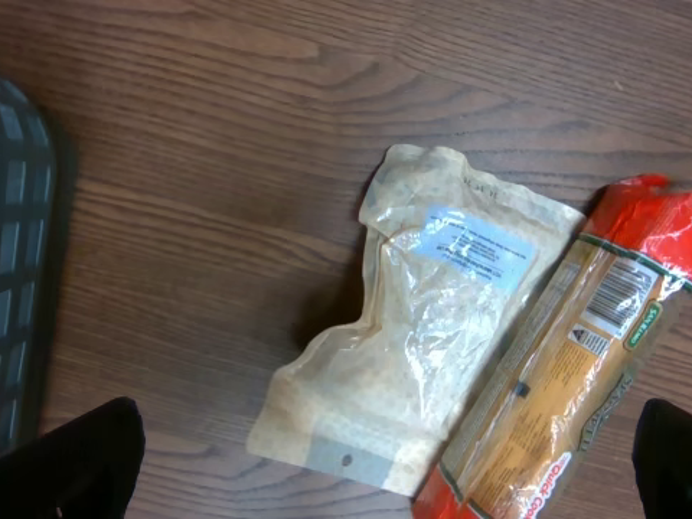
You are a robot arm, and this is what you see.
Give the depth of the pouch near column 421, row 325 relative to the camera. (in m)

0.284m or so.

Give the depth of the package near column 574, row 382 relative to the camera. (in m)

0.267m or so.

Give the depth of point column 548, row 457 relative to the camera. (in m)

0.265m or so.

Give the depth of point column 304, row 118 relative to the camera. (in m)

0.311m or so.

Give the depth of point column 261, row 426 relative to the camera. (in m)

0.322m or so.

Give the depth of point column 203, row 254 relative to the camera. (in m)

0.324m or so.

